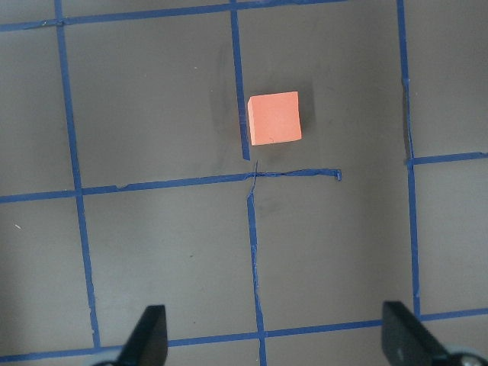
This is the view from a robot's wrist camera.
<question>After rotating the image 180 degrees, does the orange block at (273, 112) appear to the left of the blue tape grid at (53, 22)?</question>
<answer>Yes.</answer>
<question>When shrinking the frame from the left edge only, which survives the crop longest, the orange block at (273, 112) or the blue tape grid?</question>
<answer>The orange block.</answer>
